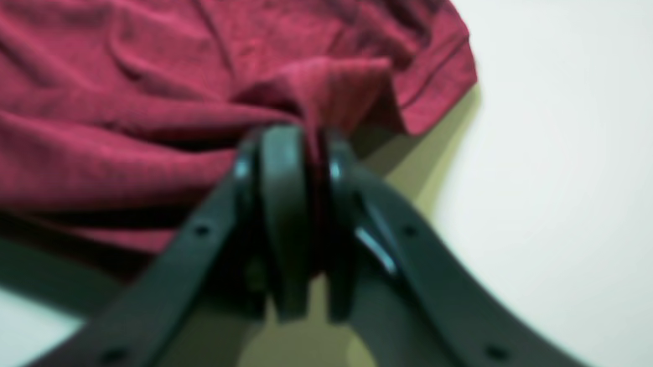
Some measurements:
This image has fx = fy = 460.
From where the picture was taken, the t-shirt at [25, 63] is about 19 centimetres away.
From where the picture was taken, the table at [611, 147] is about 20 centimetres away.
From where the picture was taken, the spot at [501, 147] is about 20 centimetres away.
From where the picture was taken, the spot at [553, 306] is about 17 centimetres away.
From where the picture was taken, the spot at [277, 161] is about 9 centimetres away.
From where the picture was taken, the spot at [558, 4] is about 24 centimetres away.
